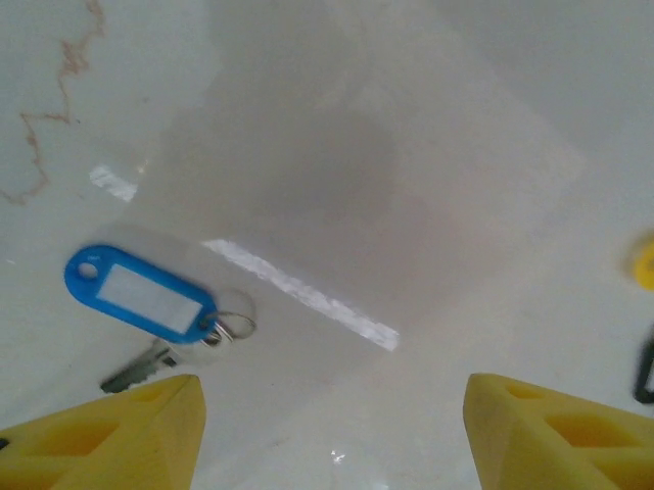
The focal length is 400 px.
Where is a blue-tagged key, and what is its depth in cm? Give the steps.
Position in the image: (105, 278)
Endpoints: (68, 262), (213, 325)
Apparent span = √((213 - 68)² + (325 - 262)²) = 158 px
Real span ≈ 4.8 cm
Depth = focal length × real span / apparent span = 400 × 4.8 / 158 = 12.2 cm
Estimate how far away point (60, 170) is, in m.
0.11
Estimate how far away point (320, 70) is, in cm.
10.7
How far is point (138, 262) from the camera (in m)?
0.12
